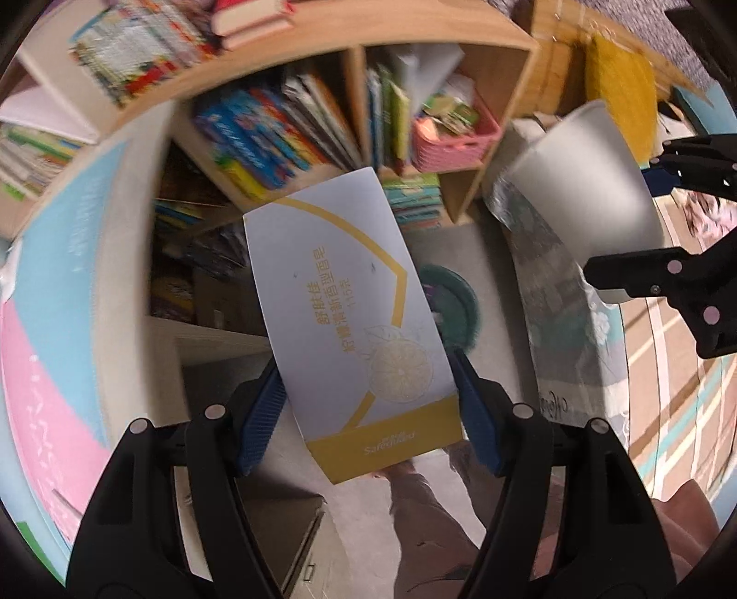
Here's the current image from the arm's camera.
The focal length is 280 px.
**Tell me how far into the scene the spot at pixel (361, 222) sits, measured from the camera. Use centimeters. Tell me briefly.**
The camera is separated from the spot at pixel (361, 222) by 10.5 centimeters.

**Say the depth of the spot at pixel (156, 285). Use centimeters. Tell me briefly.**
The distance between the lens and the spot at pixel (156, 285) is 57.5 centimeters.

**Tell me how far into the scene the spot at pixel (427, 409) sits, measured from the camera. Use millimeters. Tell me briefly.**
The distance from the camera to the spot at pixel (427, 409) is 92 millimeters.

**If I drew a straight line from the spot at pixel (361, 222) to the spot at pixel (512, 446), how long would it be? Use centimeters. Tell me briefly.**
distance from the spot at pixel (361, 222) to the spot at pixel (512, 446) is roughly 9.0 centimeters

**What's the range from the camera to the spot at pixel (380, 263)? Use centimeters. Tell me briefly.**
The depth of the spot at pixel (380, 263) is 10.2 centimeters.

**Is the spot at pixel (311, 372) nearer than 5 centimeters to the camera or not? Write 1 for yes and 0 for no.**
0

